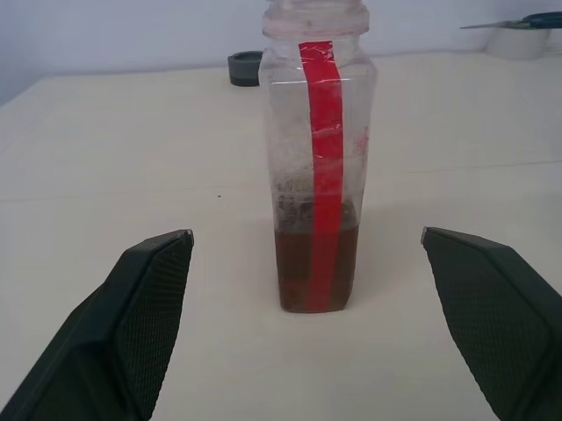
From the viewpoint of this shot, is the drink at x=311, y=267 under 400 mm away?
Yes
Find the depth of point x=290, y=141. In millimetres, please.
The depth is 148 mm.
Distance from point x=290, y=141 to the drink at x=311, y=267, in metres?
My estimate is 0.068 m.
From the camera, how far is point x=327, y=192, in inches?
Roughly 6.3 in from the viewpoint.
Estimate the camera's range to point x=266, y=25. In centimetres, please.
Approximately 14.0 cm.
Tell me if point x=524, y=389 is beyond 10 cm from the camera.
No
